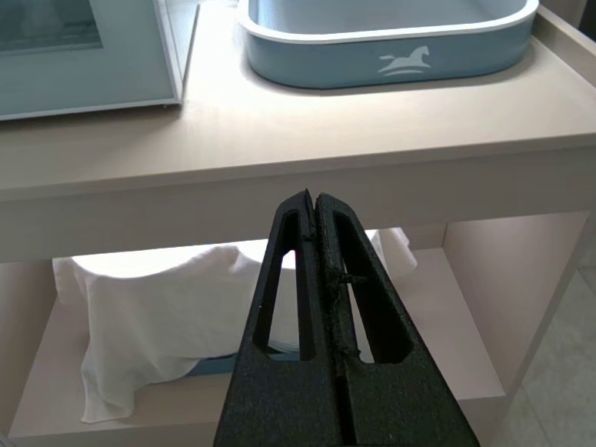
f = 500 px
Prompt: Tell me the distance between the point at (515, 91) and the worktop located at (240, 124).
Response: About 0.293 meters, straight-line.

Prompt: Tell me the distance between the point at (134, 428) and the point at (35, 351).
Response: About 0.260 meters, straight-line.

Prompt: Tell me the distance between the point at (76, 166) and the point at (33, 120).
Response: About 0.116 meters, straight-line.

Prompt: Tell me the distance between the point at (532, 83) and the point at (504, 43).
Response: About 0.053 meters, straight-line.

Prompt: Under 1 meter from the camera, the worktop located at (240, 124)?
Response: Yes

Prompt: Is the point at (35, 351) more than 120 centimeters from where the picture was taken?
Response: No

